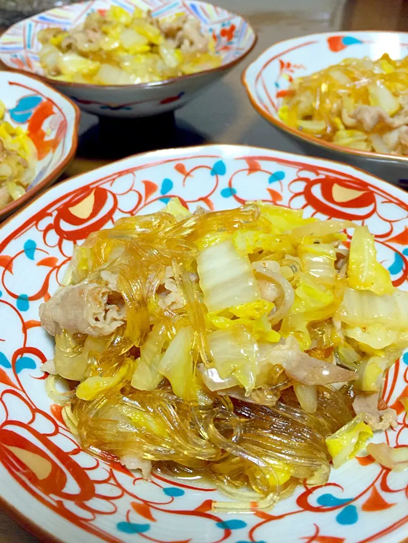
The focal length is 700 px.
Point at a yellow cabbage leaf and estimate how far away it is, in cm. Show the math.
Pixel: (180, 365)
Opposite edges: (179, 329), (183, 399)
Size in the image = √((183 - 179)² + (399 - 329)²) = 70 px
Real size ≈ 3.1 cm
Depth = focal length × real size / size in the image = 700 × 3.1 / 70 = 31.0 cm
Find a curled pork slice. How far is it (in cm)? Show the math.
Pixel: (304, 364)
Opposite edges: (260, 349), (353, 380)
Size in the image = √((353 - 260)² + (380 - 349)²) = 98 px
Real size ≈ 4.3 cm
Depth = focal length × real size / size in the image = 700 × 4.3 / 98 = 30.7 cm
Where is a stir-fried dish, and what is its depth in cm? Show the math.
Pixel: (127, 48)
Opposite edges: (40, 53), (213, 44)
Size in the image = √((213 - 40)² + (53 - 44)²) = 173 px
Real size ≈ 14.3 cm
Depth = focal length × real size / size in the image = 700 × 14.3 / 173 = 57.9 cm
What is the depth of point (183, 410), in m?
0.32
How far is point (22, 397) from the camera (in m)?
0.31
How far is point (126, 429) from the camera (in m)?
0.31
